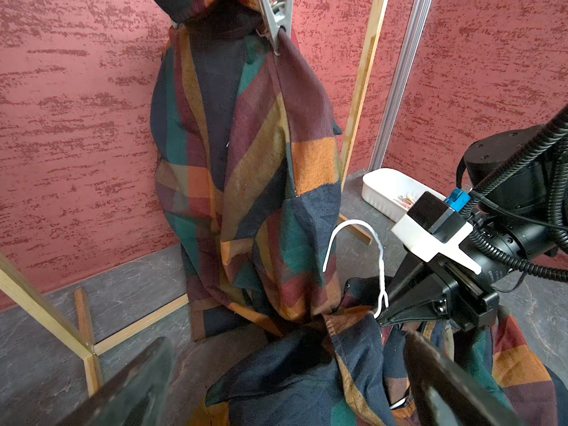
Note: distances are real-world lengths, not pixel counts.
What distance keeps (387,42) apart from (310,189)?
2.391 ft

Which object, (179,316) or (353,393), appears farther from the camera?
(179,316)

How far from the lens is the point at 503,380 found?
0.920 feet

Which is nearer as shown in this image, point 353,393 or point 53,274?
point 353,393

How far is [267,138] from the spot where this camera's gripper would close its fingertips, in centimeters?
13.6

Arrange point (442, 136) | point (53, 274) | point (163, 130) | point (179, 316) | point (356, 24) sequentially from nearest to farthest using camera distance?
1. point (163, 130)
2. point (179, 316)
3. point (53, 274)
4. point (356, 24)
5. point (442, 136)

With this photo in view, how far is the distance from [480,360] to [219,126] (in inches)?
15.62

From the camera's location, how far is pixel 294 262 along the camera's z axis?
0.762 feet

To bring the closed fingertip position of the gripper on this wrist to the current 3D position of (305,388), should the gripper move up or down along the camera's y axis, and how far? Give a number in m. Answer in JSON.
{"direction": "down", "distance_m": 0.085}

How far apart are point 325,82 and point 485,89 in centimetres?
42.5

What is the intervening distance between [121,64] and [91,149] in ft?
0.47

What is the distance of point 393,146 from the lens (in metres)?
0.88

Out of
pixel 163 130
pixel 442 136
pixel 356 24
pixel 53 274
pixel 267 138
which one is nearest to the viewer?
pixel 267 138

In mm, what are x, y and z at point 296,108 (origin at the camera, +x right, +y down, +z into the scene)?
(9, -66, 162)

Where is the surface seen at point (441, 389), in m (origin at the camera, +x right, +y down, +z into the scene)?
(0.049, 0.051, 0.073)

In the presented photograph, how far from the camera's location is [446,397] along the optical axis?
0.07 meters

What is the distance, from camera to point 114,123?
1.367 feet

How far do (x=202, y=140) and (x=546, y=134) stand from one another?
1.151 ft

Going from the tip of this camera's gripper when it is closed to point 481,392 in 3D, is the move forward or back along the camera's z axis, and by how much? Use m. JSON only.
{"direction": "back", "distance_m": 0.032}

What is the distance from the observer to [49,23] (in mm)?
322

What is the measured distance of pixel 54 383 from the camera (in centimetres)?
37.0

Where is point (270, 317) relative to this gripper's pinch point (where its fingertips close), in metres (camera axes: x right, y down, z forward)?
(-0.023, 0.104, 0.282)

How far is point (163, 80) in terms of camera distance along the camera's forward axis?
1.128 ft

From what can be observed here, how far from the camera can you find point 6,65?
0.32 metres

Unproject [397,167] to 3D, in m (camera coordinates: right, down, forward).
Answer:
(0.430, -0.163, 0.892)

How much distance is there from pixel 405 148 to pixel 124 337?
3.040 ft

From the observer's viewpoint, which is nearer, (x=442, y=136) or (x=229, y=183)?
(x=229, y=183)
